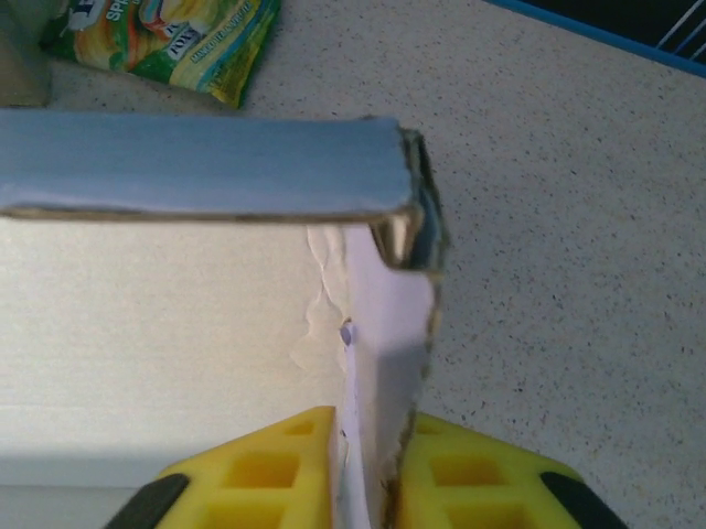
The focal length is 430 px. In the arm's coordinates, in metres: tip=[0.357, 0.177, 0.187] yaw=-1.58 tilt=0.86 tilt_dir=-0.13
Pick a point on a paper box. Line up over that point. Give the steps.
Paper box: at (190, 259)
Going straight down, the gripper lands at: (361, 429)
Gap right in the image ≈ -0.047 m
Gap up in the image ≈ 0.048 m
Image right, in the arm's axes = (cos(yaw), sin(yaw)) = (cos(-1.58), sin(-1.58)) = (-0.009, -1.000)
Image up, in the arm's axes = (-sin(yaw), cos(yaw)) = (1.000, -0.009)
Move = gap right * image right + gap up * image up = -0.047 * (-0.009, -1.000) + 0.048 * (1.000, -0.009) = (0.048, 0.047) m
Target = tip + move = (0.357, 0.177) + (0.048, 0.047) = (0.405, 0.224) m
Length of the move = sqrt(0.048^2 + 0.047^2) = 0.067 m
Already lined up (within 0.02 m)? 0.067 >= 0.02, so no
